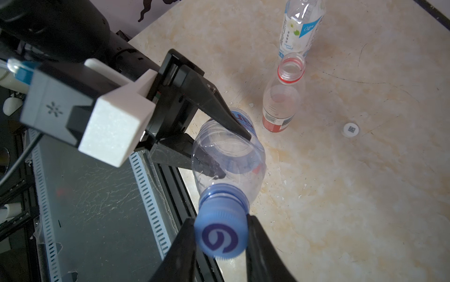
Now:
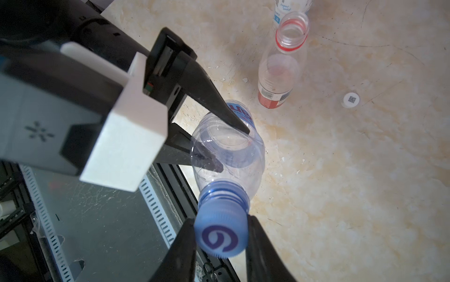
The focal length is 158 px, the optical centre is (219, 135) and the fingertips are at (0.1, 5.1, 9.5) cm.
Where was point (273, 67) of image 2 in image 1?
[276, 95]
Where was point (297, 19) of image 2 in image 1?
[296, 58]
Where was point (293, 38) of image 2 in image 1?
[292, 73]
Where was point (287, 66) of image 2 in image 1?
[289, 95]
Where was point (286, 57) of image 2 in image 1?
[287, 87]
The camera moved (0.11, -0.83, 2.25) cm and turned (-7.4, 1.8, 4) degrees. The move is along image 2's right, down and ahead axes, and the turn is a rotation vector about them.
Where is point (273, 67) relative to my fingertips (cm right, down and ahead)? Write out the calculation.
Match in image 1: (276, 95)
Lens distortion: small
Corrected for the turn = (276, 95) rotated by (7.4, -1.8, -4) degrees = (269, 69)
Disparity in x = 269 - 273 = -4 px, too small to triangulate
Estimated depth ≈ 21.2 cm
Right of the camera ≈ 7.3 cm
Down from the camera ≈ -8.5 cm
From the fingertips = (right, down, depth) - fingertips = (7.3, -8.5, 21.2) - (0.1, 5.1, 9.5) = (7.2, -13.6, 11.7) cm
Is that point where the fingertips would close? no
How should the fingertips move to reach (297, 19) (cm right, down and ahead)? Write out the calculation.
Match in image 1: (296, 58)
Lens distortion: small
Corrected for the turn = (296, 58) rotated by (7.4, -1.8, -4) degrees = (289, 27)
Disparity in x = 289 - 297 = -8 px, too small to triangulate
Estimated depth ≈ 16.0 cm
Right of the camera ≈ 8.0 cm
Down from the camera ≈ -11.0 cm
From the fingertips = (right, down, depth) - fingertips = (8.0, -11.0, 16.0) - (0.1, 5.1, 9.5) = (7.9, -16.1, 6.5) cm
Is that point where the fingertips would close? no
